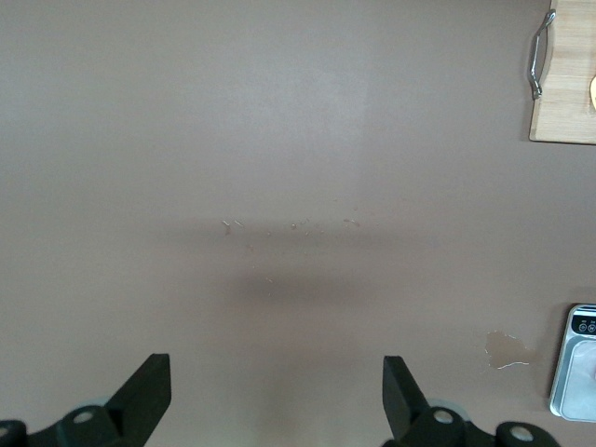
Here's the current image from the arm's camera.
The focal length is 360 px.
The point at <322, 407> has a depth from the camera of 63.3 cm.
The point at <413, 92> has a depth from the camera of 52.9 cm.
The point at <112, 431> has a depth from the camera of 9.9 cm.
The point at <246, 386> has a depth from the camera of 62.5 cm.
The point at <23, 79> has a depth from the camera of 52.9 cm.
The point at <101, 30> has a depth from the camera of 51.5 cm.
